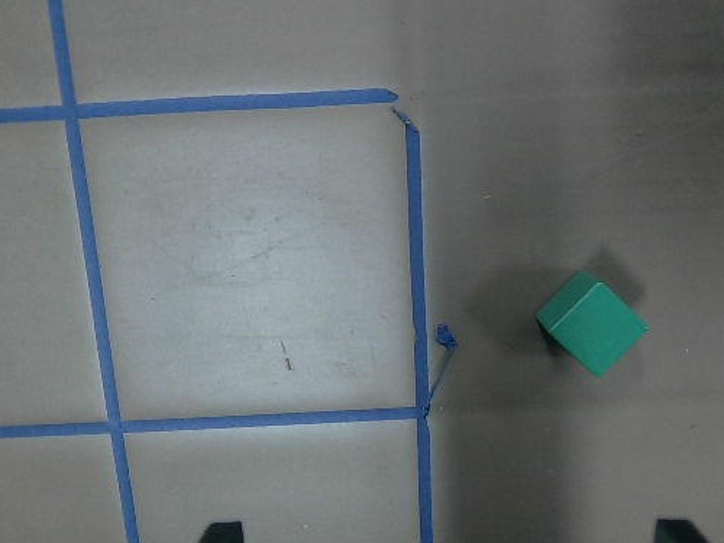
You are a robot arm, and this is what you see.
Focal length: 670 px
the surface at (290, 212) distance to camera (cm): 49.3
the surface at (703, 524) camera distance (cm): 52.5
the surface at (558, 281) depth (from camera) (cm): 49.3
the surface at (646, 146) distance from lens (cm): 47.1
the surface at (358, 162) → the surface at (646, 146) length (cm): 20.6
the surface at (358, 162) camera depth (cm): 48.4
